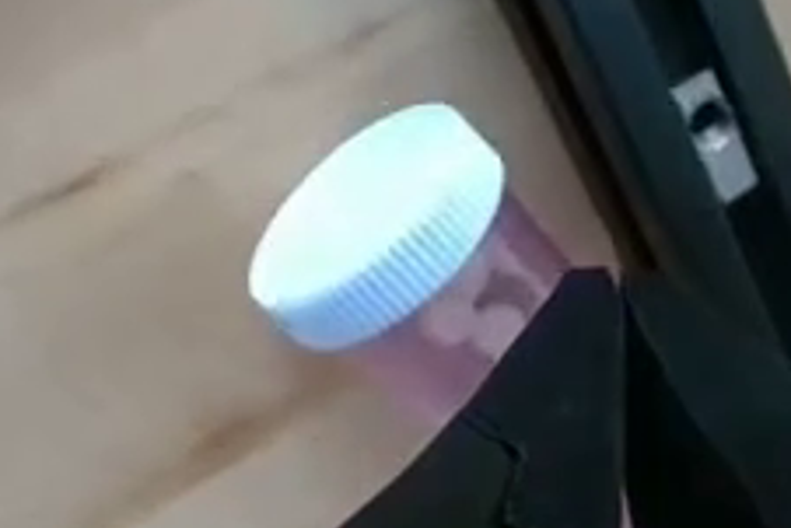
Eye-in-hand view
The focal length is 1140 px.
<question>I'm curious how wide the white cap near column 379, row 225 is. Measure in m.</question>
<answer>Approximately 0.018 m.</answer>
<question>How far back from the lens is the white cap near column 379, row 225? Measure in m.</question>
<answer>Its depth is about 0.115 m.</answer>
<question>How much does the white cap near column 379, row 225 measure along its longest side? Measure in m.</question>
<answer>Roughly 0.028 m.</answer>
